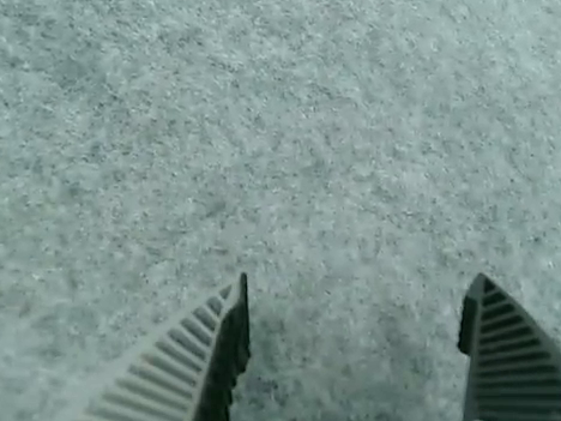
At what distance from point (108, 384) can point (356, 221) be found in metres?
0.144

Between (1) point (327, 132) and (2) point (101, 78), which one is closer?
(2) point (101, 78)

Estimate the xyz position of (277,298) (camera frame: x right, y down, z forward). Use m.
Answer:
(-0.001, 0.031, 0.189)

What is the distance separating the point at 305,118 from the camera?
22.6 centimetres

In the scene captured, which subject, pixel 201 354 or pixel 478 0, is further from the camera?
pixel 478 0

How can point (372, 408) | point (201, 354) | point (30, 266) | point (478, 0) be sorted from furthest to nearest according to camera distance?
1. point (478, 0)
2. point (372, 408)
3. point (30, 266)
4. point (201, 354)

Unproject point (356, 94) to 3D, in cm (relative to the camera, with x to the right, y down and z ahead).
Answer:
(3.5, -5.3, 24.5)

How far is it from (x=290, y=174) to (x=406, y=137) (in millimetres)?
68

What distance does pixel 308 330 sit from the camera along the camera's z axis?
189mm

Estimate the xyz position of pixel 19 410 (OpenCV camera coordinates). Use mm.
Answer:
(-69, 53, 148)

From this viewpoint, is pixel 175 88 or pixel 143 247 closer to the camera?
pixel 143 247

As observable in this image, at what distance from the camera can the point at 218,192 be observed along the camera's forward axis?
0.196 meters

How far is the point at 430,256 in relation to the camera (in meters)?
0.225

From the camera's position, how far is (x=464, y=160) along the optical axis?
0.846ft

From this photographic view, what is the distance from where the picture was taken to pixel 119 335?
165 mm

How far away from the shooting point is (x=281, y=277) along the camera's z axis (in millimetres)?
193

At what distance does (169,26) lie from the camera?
0.216m

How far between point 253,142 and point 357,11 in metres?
0.105

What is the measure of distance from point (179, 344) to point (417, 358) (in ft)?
0.432

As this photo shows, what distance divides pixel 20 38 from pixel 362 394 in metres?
0.170

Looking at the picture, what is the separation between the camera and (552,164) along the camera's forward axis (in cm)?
28.6

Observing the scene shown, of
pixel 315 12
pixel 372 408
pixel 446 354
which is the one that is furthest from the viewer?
pixel 315 12

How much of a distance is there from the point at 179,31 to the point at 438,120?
0.128 metres
